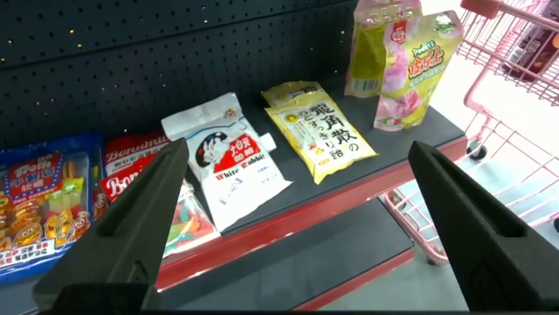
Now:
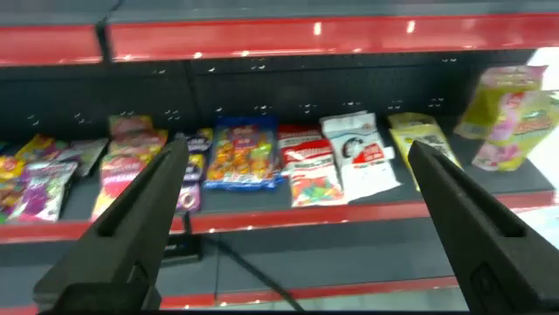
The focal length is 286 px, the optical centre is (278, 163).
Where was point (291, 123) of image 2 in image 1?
[129, 135]
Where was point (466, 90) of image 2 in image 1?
[345, 40]
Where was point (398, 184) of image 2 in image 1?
[288, 182]
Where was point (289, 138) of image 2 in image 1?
[120, 159]
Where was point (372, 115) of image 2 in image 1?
[233, 95]
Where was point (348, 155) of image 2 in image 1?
[206, 162]
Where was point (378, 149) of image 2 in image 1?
[250, 141]
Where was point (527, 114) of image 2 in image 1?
[416, 49]
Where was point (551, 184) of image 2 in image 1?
[460, 128]
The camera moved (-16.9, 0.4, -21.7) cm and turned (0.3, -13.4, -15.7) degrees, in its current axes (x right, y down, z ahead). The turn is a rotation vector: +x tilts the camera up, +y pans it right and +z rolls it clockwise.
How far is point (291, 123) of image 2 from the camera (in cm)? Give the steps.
In image 1: (129, 135)
Lens distortion: small
Without the rotation = (129, 135) rotated by (-0.3, 13.4, 15.7) degrees = (217, 111)
Shift in x = 217 - 291 = -74 px
Pixels from centre = 217 - 278 = -61 px
Depth = (focal length × move right - pixels from centre × move ahead) / shift = (286 × (-16.9) - (-61) × (-21.7)) / (-74) = (-4833.4 - 1323.7) / (-74) = -6157.1 / (-74) = 83.2 cm
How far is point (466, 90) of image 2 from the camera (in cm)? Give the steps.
In image 1: (345, 40)
Lens distortion: small
Without the rotation = (345, 40) rotated by (-0.3, 13.4, 15.7) degrees = (455, 64)
Shift in y = 64 - 90 = -26 px
Pixels from centre = 64 - 163 = -99 px
Depth = (focal length × move down - pixels from centre × move ahead) / shift = (286 × 0.4 - (-99) × (-21.7)) / (-26) = (114.4 - 2148.3) / (-26) = -2033.9 / (-26) = 78.2 cm
